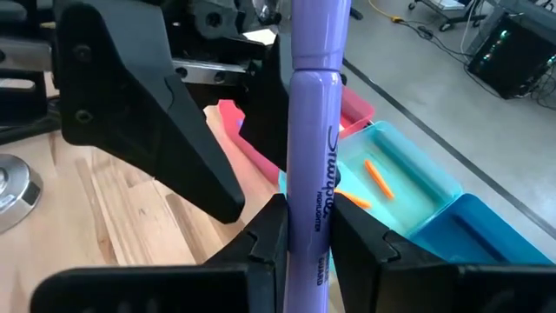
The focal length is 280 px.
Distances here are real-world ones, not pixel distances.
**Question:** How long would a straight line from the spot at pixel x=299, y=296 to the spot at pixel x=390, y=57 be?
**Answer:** 2.83 m

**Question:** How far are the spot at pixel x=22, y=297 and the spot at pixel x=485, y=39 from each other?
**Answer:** 3.35 m

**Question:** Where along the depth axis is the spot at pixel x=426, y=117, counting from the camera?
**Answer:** 2.08 m

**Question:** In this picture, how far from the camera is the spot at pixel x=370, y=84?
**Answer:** 2.25 m

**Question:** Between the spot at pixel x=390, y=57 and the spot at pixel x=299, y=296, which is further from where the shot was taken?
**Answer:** the spot at pixel x=390, y=57

